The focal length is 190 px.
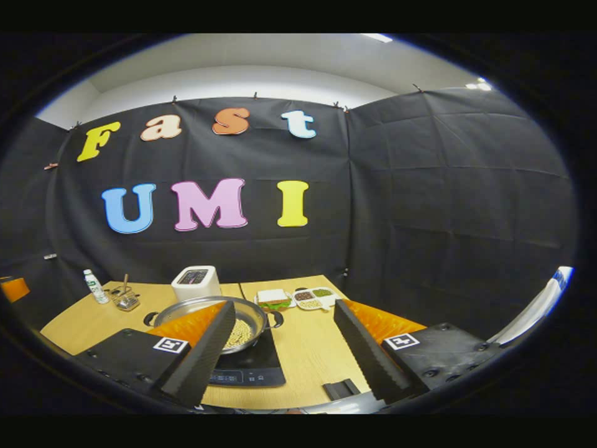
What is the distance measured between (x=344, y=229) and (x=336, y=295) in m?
0.545

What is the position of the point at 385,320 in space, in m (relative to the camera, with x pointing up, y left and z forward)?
(-0.067, -0.058, 0.094)

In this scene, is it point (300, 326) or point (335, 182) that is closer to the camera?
point (300, 326)

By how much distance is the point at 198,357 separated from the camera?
0.054 m

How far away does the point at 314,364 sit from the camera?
306mm

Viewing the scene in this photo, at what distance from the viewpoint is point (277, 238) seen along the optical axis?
999 millimetres

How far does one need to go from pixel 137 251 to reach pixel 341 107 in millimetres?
1658

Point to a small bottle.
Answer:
(94, 286)

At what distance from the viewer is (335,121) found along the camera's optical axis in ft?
3.409

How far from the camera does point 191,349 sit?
0.060 m

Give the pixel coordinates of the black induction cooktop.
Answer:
(253, 367)

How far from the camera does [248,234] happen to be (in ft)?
3.101

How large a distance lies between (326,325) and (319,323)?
0.028 m

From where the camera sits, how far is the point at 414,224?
77.9 centimetres

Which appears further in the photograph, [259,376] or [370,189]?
[370,189]

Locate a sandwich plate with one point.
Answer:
(273, 298)

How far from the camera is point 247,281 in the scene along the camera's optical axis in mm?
966

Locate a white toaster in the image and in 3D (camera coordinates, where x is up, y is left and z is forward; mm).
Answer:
(195, 283), at (-214, 332, 514)

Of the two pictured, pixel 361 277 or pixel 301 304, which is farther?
pixel 361 277

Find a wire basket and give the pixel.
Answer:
[125, 300]

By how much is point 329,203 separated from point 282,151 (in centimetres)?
42.3

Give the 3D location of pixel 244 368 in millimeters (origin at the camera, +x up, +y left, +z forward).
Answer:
(-331, 102, 256)

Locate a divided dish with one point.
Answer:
(312, 297)
